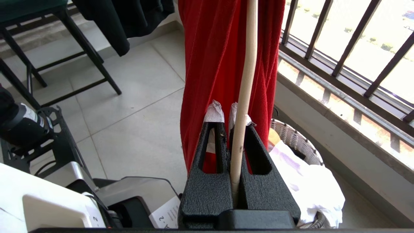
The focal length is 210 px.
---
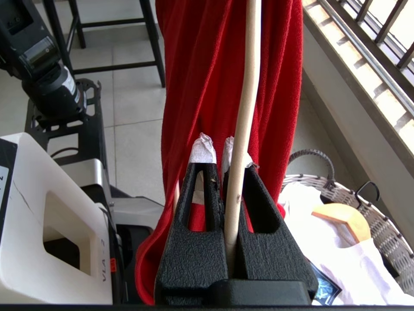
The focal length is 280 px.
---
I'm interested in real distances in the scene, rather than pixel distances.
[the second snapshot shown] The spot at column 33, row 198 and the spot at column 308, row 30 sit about forty-nine inches from each other.
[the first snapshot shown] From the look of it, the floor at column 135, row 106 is forty-nine inches from the camera.
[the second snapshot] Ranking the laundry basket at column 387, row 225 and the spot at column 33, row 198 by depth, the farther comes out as the laundry basket at column 387, row 225.
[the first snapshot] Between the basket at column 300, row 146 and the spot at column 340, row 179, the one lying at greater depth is the spot at column 340, row 179.
